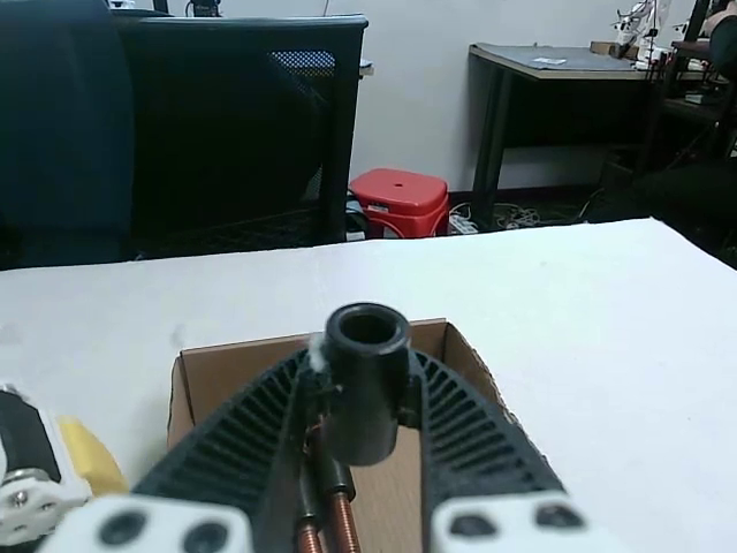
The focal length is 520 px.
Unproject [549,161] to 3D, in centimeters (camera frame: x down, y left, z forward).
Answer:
(-45.9, -67.8, 207.6)

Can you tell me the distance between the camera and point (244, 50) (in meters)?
0.509

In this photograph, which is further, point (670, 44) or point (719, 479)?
point (670, 44)

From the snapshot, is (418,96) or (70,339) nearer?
(70,339)

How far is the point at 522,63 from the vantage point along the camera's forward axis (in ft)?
5.358

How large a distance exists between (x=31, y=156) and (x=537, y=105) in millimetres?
1727

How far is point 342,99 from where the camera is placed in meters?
0.600

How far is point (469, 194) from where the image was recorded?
213.1 cm

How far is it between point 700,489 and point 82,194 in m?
0.499

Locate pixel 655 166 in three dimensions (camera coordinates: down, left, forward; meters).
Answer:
(-0.359, -0.896, 1.693)

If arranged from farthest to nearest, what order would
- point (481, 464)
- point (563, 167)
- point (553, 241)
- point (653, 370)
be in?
point (563, 167) > point (553, 241) > point (653, 370) > point (481, 464)

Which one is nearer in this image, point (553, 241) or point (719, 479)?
point (719, 479)

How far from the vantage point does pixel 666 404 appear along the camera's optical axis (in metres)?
0.322

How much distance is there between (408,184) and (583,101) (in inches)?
34.68

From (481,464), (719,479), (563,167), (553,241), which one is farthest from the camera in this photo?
(563,167)

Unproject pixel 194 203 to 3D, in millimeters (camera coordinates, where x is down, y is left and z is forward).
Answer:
(-88, 223, 626)

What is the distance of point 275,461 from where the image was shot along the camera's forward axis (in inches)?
3.53

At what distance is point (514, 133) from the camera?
1894mm

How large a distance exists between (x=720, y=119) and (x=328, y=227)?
1.283 meters

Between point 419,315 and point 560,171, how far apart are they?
190.3cm

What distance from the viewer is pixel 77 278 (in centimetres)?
42.8

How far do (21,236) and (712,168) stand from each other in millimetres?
1516

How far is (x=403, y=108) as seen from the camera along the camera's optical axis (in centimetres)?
194.7
